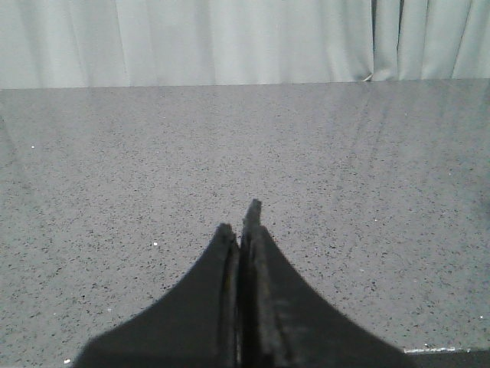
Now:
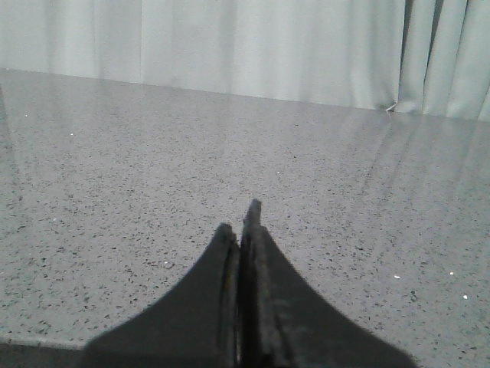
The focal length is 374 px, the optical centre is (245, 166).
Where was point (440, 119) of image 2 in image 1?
[416, 83]
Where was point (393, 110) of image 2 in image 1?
[370, 79]
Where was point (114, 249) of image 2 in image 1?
[136, 276]
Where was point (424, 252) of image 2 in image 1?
[387, 240]
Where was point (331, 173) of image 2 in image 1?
[311, 168]
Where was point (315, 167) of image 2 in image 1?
[296, 163]
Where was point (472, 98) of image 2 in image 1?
[444, 58]
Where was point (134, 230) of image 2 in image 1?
[149, 255]
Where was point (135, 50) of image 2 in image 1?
[118, 56]
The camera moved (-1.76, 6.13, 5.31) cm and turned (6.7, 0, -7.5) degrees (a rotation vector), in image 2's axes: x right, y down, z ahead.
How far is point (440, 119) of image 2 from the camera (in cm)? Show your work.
Same point in image 1: (416, 83)
Lens distortion: small
Corrected for the turn = (416, 83) rotated by (-6.7, 0, 7.5) degrees = (420, 150)
Parallax in y = 150 - 119 = 31 px
Pixels from centre = 150 - 166 = -16 px
Depth = (focal length * move down - pixels from centre * move ahead) / parallax = (374 * 6.13 - (-16) * 5.31) / 31 = (2292.62 - (-84.96)) / 31 = 2377.58 / 31 = 76.7 cm
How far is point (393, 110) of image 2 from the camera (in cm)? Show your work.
Same point in image 1: (370, 79)
Lens distortion: small
Corrected for the turn = (370, 79) rotated by (-6.7, 0, 7.5) degrees = (375, 141)
Parallax in y = 141 - 110 = 31 px
Pixels from centre = 141 - 166 = -25 px
Depth = (focal length * move down - pixels from centre * move ahead) / parallax = (374 * 6.13 - (-25) * 5.31) / 31 = (2292.62 - (-132.75)) / 31 = 2425.37 / 31 = 78.2 cm
